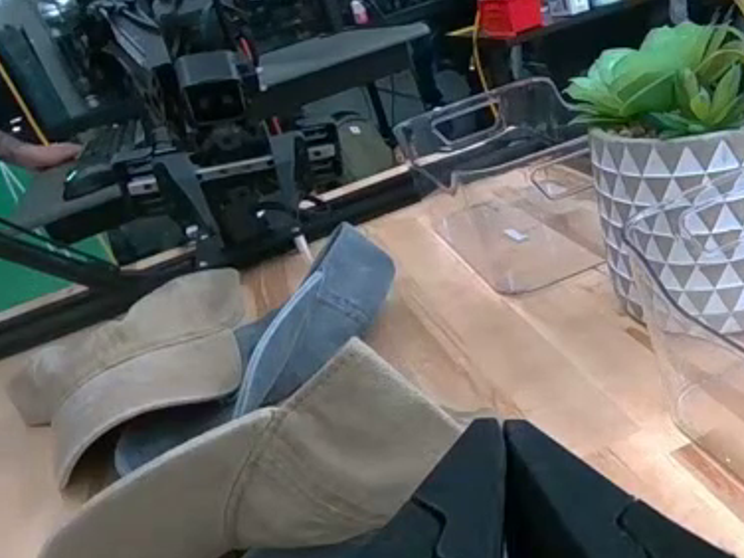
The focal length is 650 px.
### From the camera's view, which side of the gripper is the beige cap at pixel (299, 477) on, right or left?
Left.

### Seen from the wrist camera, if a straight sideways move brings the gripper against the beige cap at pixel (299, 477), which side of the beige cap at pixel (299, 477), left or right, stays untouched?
Left.

